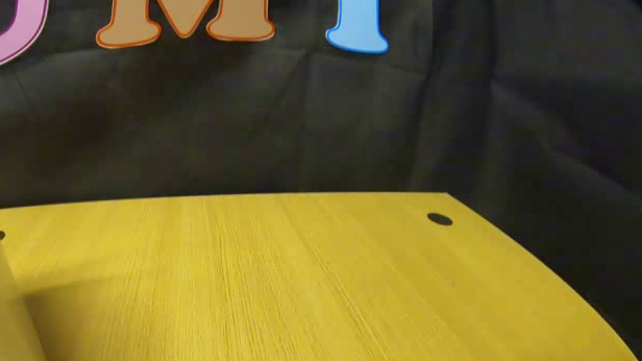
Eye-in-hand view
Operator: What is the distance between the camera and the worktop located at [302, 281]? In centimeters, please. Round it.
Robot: 35 centimeters
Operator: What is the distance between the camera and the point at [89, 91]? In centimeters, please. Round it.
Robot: 46 centimeters
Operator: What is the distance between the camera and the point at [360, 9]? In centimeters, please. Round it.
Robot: 61 centimeters
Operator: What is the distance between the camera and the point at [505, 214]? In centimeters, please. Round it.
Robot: 81 centimeters
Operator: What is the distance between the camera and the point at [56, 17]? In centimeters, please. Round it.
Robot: 37 centimeters
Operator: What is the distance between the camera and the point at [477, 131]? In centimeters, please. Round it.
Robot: 74 centimeters
